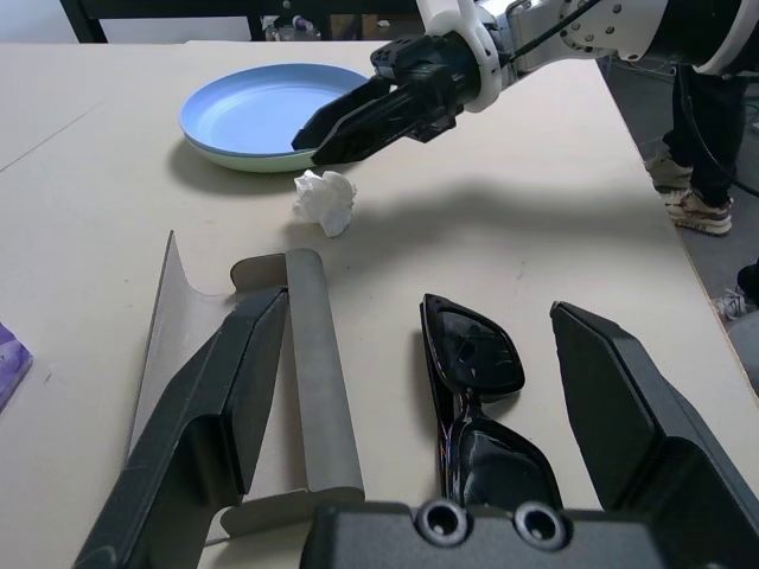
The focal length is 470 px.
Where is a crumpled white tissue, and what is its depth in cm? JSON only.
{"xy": [326, 199], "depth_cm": 33.5}
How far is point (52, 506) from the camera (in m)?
0.209
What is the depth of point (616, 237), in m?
0.327
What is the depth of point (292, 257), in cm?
28.6
